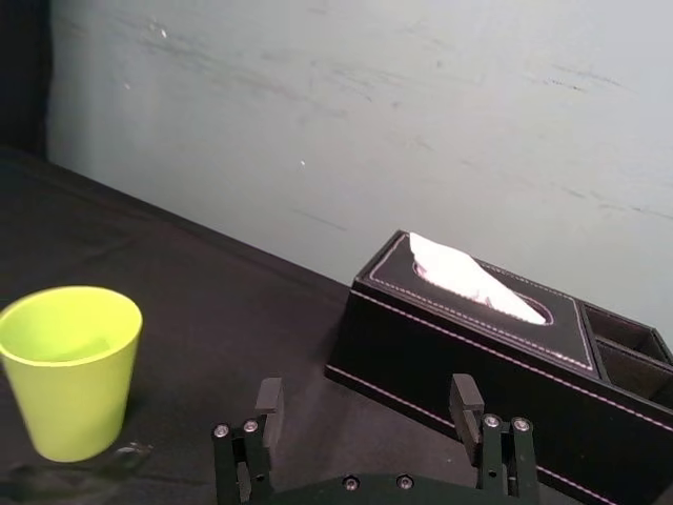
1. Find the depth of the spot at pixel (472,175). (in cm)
I'd say 62.5 cm.
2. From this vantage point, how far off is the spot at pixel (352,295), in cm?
The spot at pixel (352,295) sits about 30.1 cm away.
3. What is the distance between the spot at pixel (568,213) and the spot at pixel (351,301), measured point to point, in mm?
About 446 mm, straight-line.
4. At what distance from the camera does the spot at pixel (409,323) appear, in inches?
Somewhere near 11.4 in.
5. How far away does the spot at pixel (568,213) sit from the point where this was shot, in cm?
Looks like 59.6 cm.
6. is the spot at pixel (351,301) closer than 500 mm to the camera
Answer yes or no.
yes
